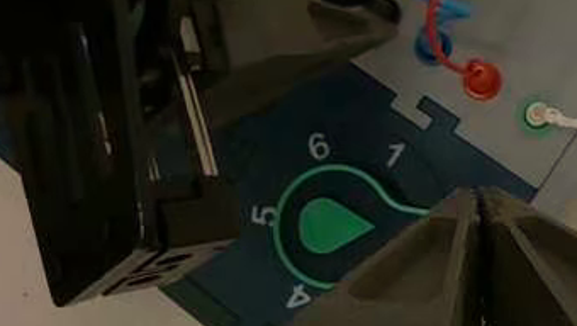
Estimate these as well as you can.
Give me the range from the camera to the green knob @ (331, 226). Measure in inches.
9.6 in
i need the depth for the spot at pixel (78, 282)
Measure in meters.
0.170 m
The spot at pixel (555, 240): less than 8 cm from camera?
no
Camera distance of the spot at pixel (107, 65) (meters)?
0.155 m
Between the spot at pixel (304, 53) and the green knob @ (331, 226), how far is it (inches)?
2.9 in
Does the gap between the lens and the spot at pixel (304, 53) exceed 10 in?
no
